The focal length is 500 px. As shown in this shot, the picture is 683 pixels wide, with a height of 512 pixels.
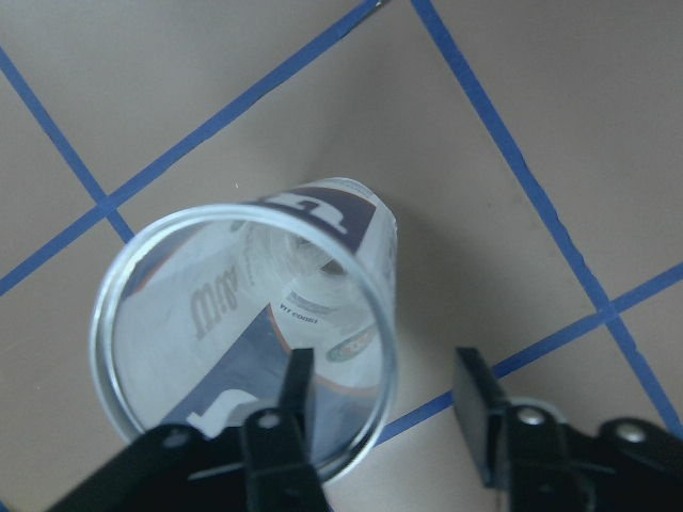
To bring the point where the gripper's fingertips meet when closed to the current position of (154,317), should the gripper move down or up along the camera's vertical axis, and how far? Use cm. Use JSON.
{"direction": "up", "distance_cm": 1.9}

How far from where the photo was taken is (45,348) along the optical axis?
36.7cm

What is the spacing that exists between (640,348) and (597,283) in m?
0.05

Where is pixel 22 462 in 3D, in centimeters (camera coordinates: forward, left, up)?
(39.1, 25.8, -16.4)

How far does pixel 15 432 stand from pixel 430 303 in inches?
13.22

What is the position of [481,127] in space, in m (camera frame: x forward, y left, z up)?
(0.302, -0.080, 0.077)

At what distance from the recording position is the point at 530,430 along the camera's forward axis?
0.10 meters

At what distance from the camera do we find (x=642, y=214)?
30.1 cm

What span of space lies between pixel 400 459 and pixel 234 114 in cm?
26.1

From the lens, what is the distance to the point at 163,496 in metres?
0.10

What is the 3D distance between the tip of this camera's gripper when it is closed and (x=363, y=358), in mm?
30

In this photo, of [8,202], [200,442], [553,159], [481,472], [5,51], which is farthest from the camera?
[8,202]

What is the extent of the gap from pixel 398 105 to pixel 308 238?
7.99 inches

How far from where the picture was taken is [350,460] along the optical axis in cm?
13.5

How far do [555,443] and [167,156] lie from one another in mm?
297

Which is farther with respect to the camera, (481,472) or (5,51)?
(5,51)

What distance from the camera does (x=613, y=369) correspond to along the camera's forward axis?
0.32m

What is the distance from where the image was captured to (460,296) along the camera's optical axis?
1.064 ft

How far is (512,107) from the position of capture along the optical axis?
0.976 ft

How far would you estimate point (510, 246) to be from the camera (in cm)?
31.4

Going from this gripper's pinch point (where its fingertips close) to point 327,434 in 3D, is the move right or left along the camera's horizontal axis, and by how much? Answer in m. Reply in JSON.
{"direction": "left", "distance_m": 0.018}

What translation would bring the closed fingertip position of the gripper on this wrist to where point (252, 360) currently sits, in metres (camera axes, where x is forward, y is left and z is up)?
(0.033, 0.049, -0.002)

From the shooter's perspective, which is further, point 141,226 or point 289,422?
point 141,226

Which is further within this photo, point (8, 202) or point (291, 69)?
point (8, 202)

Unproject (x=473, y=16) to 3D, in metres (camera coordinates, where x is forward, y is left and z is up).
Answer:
(0.290, -0.072, 0.138)

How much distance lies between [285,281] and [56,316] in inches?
7.88

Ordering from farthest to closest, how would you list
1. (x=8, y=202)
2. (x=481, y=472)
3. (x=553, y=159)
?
(x=8, y=202)
(x=553, y=159)
(x=481, y=472)
